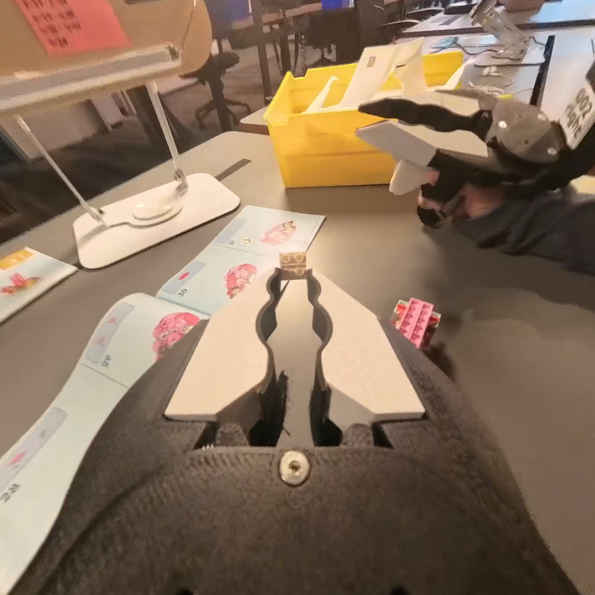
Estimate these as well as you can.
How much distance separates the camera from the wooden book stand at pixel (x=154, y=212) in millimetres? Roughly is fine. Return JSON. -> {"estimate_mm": 364}
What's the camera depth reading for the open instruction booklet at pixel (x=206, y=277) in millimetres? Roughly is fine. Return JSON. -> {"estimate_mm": 279}
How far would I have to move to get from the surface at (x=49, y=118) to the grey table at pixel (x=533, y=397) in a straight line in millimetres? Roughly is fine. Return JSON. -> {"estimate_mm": 4290}
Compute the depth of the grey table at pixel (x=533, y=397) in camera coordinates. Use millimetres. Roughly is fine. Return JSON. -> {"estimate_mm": 174}
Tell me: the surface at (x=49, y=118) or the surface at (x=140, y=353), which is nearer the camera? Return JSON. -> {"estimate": "surface at (x=140, y=353)"}
